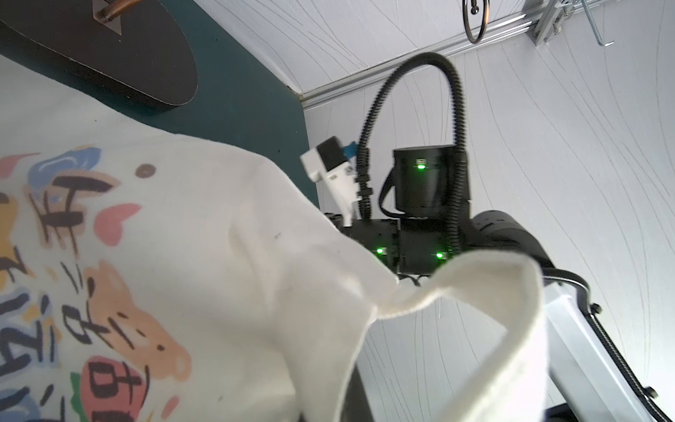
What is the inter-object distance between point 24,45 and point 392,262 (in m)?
0.317

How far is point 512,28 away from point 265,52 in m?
0.535

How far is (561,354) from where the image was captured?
10.43 inches

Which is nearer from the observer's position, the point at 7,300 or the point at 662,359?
the point at 7,300

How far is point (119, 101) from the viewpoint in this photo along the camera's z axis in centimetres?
27.8

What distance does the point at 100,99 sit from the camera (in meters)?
0.260

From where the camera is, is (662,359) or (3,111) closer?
(3,111)

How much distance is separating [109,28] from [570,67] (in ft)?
2.610

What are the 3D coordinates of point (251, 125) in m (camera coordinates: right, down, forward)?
(-0.143, -0.133, 0.491)

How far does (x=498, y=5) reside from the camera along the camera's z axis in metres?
0.603

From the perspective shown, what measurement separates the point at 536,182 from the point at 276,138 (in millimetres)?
547

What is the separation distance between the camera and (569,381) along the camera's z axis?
0.272m

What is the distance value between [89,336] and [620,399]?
417 millimetres

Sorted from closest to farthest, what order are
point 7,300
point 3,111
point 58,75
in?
point 7,300 → point 3,111 → point 58,75

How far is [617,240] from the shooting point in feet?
1.903

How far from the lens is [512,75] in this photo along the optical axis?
0.662m

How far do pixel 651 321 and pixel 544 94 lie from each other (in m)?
0.456

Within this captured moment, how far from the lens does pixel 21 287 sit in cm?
17.0

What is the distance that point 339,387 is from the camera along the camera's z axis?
3.09 inches

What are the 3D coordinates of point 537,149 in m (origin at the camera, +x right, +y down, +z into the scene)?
(0.425, -0.124, 0.636)

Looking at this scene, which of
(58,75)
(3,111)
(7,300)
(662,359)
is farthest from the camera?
(662,359)

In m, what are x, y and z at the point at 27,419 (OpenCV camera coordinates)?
(-0.163, 0.102, 0.154)
